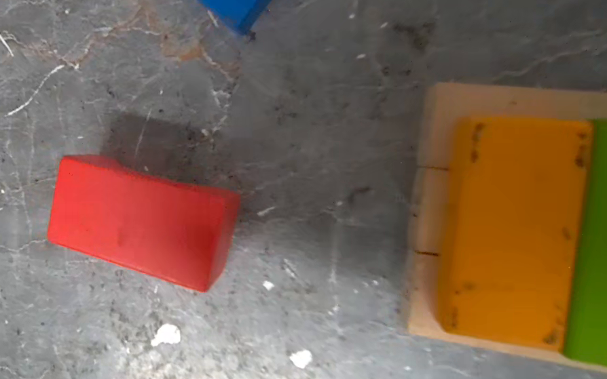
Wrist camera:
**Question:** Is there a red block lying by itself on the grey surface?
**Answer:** Yes, a red block is lying by itself on the grey surface.

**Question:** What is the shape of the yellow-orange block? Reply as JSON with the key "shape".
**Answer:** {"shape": "rectangular"}

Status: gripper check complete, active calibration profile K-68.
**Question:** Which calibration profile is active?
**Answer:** The active calibration profile is K-68.

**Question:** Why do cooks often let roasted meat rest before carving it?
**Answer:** Resting lets the juices settle so that less runs out when the meat is cut.

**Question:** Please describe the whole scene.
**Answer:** Several coloured blocks rest on a worn, scratched grey surface. A red block lies on the left, while on the right a yellow-orange block and a green one sit side by side on top of pale wooden pieces. A corner of something blue shows at the top edge.

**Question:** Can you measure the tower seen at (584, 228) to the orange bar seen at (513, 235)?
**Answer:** 16 mm.

